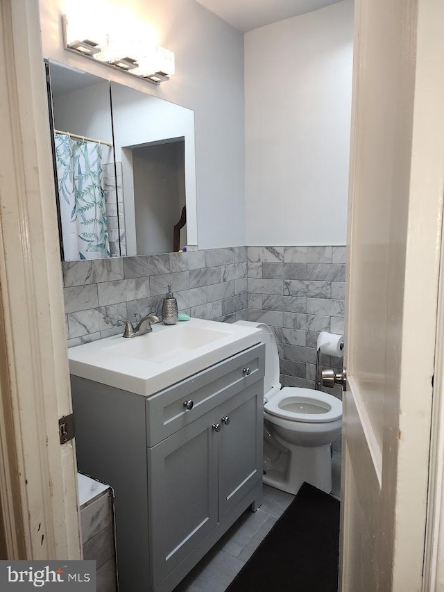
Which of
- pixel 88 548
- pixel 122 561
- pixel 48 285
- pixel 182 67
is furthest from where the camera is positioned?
pixel 182 67

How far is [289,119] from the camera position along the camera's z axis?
8.07 ft

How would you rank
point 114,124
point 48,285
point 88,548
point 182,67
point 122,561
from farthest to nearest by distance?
point 182,67, point 114,124, point 122,561, point 88,548, point 48,285

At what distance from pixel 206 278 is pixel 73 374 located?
1.06 metres

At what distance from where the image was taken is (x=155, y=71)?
185cm

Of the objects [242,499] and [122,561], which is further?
[242,499]

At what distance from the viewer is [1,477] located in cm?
83

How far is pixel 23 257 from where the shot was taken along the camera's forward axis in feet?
2.57

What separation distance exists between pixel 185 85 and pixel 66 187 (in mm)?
958

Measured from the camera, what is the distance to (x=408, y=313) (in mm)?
425

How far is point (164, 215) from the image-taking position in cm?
205

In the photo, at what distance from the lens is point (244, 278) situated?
2736 millimetres

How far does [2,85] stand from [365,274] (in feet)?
2.49

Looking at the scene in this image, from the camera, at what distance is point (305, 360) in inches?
101

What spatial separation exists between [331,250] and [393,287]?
1.98 m

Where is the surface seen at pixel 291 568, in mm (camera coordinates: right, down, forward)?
(304, 1185, 1754)

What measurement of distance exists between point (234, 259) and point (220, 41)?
1.27m

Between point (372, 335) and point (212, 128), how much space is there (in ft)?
6.49

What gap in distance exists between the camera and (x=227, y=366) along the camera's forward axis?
68.1 inches

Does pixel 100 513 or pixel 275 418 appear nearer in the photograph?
pixel 100 513

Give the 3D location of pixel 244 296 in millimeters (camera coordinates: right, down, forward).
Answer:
(154, 2, 2748)

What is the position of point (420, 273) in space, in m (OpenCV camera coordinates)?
(0.20, -0.02, 0.42)

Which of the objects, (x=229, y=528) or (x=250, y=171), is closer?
(x=229, y=528)
